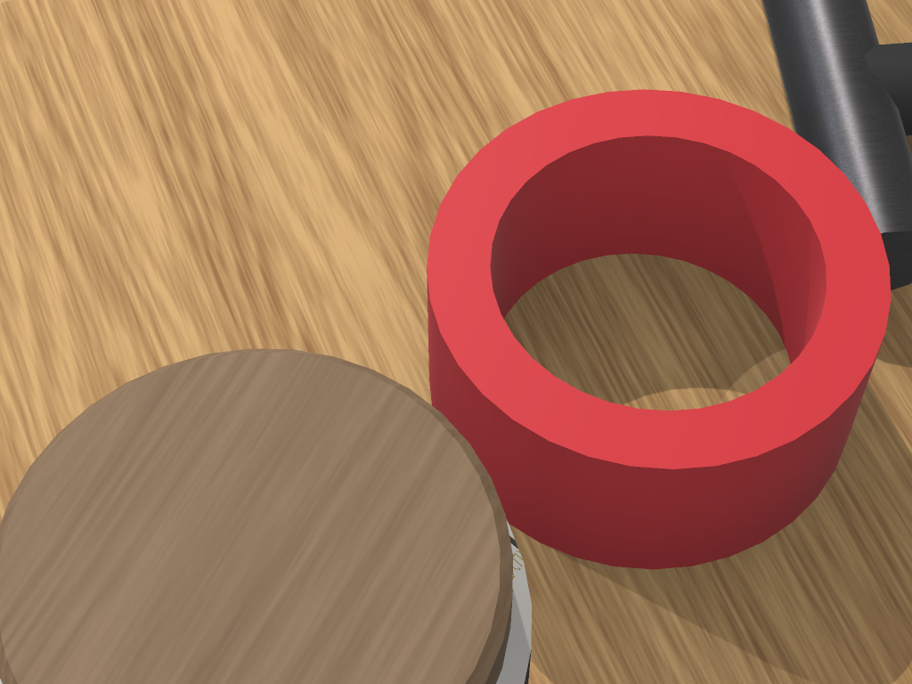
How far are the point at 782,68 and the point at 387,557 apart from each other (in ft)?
0.856

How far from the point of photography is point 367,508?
28.4cm

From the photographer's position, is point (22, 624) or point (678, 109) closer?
point (22, 624)

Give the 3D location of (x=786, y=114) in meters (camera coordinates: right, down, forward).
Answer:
(0.090, -0.062, 0.506)

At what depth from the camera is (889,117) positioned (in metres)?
0.474

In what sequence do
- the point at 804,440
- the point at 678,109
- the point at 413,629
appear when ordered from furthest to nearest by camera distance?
the point at 678,109 → the point at 804,440 → the point at 413,629

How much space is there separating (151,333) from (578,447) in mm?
128

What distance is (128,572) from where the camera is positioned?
0.911ft

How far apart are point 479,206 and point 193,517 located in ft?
0.536

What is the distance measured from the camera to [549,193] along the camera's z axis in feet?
1.463

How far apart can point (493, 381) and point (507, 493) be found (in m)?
0.036

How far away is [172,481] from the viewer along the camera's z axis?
0.939ft

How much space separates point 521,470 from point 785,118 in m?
0.149

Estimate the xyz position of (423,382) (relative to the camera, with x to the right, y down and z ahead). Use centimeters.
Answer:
(-0.8, 1.0, 45.9)

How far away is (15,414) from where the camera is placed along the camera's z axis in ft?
1.490

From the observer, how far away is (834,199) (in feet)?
1.410

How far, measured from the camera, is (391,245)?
48.2cm

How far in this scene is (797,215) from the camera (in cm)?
43.2

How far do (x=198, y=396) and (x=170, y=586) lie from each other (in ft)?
0.109

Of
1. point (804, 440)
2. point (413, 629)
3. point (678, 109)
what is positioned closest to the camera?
point (413, 629)

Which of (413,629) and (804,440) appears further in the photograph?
(804,440)

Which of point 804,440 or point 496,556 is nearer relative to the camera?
point 496,556

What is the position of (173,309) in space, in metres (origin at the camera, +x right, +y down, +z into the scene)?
(-0.072, -0.008, 0.471)
